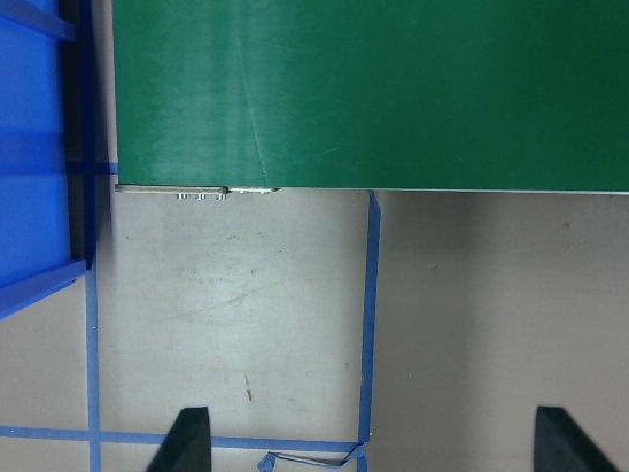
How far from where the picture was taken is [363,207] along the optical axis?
0.444 m

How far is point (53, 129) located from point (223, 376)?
24.7 centimetres

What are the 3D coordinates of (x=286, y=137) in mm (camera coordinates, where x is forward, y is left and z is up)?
(369, 19, 68)

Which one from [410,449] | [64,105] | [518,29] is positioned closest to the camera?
[518,29]

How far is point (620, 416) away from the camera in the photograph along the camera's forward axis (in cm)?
45.8

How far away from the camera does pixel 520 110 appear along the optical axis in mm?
357

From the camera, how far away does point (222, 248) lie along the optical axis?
0.456m

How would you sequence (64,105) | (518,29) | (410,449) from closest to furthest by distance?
(518,29)
(64,105)
(410,449)

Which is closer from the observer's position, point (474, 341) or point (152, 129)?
point (152, 129)

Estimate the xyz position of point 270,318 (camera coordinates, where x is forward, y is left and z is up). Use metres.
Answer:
(0.463, 0.038, -0.071)

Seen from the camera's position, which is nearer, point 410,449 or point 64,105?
point 64,105

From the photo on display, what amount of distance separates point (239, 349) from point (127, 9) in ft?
0.920

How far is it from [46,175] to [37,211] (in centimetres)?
3.2

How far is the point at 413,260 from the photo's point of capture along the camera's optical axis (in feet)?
1.470

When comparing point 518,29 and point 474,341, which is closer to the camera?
point 518,29

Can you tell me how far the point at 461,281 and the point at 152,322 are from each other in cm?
26.9

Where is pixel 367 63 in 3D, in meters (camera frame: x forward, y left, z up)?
(0.359, -0.036, 0.117)

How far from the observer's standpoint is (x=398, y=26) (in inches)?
13.96

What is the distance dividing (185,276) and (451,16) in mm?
293

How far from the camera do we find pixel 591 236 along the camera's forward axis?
43.6 centimetres

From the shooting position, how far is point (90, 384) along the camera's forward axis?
48.1cm

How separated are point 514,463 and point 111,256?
0.396 metres

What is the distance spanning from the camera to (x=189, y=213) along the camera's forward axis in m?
0.453
